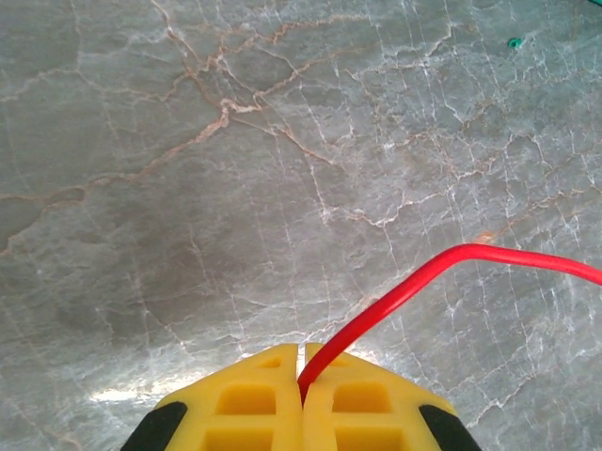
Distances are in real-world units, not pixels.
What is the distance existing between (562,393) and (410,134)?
16.9 centimetres

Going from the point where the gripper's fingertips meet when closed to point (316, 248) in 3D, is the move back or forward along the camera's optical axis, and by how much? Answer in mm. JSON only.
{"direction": "forward", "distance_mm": 51}

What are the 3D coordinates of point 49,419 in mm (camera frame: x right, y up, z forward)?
(-78, -61, 116)

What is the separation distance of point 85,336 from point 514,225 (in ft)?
0.618

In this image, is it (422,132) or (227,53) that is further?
(422,132)

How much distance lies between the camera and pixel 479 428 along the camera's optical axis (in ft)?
0.593

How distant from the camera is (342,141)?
0.145m

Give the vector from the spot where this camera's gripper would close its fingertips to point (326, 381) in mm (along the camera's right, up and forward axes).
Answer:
(5, 4, -21)

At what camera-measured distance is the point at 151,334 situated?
4.93 inches

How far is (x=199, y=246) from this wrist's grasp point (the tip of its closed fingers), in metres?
0.057

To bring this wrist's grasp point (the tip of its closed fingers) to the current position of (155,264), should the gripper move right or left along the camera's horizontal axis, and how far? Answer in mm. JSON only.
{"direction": "left", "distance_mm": 48}

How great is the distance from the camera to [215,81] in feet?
0.416

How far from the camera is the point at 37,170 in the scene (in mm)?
111

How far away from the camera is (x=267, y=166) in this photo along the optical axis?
13.5 centimetres

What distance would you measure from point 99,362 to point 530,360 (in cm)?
20.1

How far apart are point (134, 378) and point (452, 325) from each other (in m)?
0.135

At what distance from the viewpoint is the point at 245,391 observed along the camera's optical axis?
2.84 inches

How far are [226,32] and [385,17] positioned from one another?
0.215 feet

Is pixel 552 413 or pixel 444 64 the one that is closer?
pixel 444 64

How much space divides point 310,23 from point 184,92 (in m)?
0.054

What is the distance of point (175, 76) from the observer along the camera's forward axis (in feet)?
0.401

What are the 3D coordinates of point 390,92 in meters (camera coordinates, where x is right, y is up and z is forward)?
(0.039, 0.055, 0.151)

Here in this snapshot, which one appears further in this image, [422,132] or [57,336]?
[422,132]

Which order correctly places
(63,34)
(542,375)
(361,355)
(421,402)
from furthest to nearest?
(542,375) → (361,355) → (63,34) → (421,402)

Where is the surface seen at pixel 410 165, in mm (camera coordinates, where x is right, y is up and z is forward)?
(48, 26, 156)

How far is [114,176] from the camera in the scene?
0.118 metres

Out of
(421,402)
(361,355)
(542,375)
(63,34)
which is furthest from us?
(542,375)
